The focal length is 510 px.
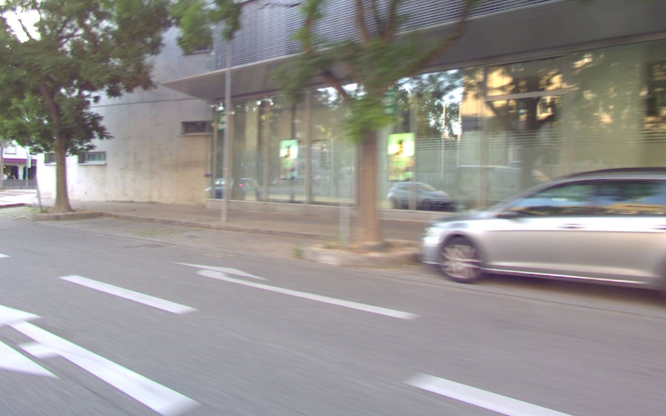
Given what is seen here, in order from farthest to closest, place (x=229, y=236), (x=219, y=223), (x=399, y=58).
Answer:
(x=219, y=223) → (x=229, y=236) → (x=399, y=58)

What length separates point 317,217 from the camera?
49.1ft

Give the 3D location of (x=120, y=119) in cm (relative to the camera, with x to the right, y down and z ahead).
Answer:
(-919, -369, 2147)

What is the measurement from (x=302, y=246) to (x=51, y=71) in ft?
28.5

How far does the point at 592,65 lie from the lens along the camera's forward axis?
1059 cm

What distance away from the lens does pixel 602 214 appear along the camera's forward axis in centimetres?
590

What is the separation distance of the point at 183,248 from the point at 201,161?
31.3 feet

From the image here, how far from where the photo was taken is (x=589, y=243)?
5964 mm

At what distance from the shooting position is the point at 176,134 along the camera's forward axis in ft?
65.9

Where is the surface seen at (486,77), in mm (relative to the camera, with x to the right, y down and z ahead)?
(3800, -3152, 12609)

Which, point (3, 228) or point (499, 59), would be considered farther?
point (3, 228)

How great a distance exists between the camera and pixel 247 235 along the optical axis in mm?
12591

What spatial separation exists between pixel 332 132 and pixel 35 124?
11666 millimetres

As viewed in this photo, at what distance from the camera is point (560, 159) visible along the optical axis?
10885 millimetres

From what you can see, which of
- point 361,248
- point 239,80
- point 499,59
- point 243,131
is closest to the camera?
point 361,248

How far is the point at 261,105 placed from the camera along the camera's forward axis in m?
17.2

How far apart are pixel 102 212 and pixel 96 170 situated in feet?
17.0

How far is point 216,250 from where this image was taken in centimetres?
1018

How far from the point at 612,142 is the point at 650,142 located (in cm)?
64

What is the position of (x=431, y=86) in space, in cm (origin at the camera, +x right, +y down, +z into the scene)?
(263, -316, 1352)

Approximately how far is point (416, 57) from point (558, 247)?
387 centimetres

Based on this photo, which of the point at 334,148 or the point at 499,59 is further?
the point at 334,148

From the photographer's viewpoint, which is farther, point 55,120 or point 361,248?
point 55,120
